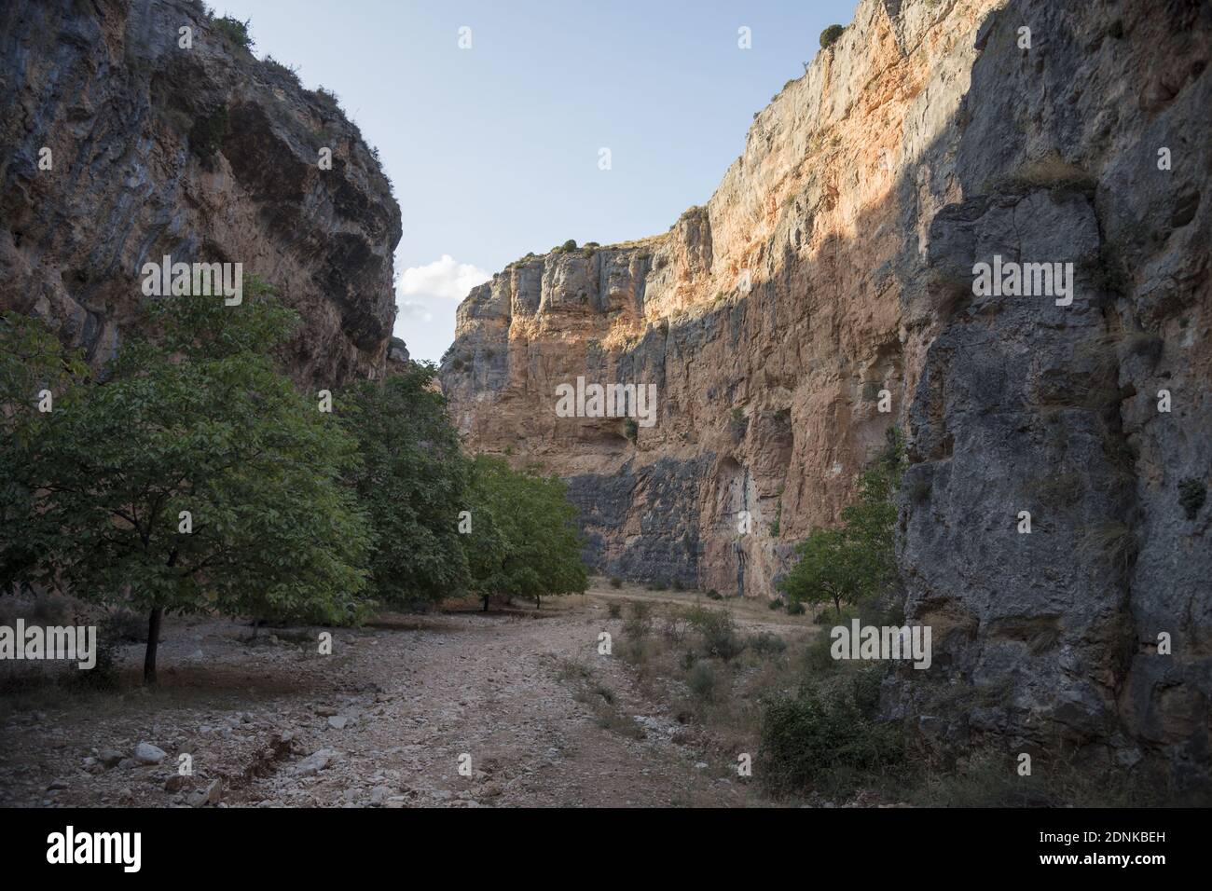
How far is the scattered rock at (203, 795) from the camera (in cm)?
699.6
